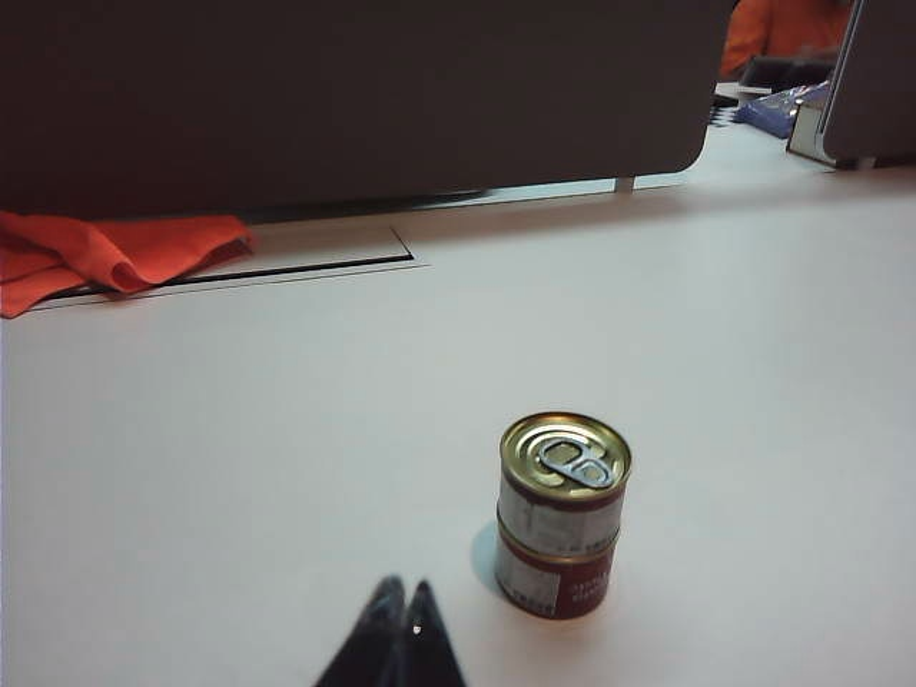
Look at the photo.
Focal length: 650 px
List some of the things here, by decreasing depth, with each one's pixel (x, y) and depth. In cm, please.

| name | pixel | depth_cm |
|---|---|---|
| blue plastic bag | [775, 113] | 114.8 |
| orange cloth | [40, 255] | 57.9 |
| small tin can | [550, 587] | 27.1 |
| small tin can | [566, 474] | 25.8 |

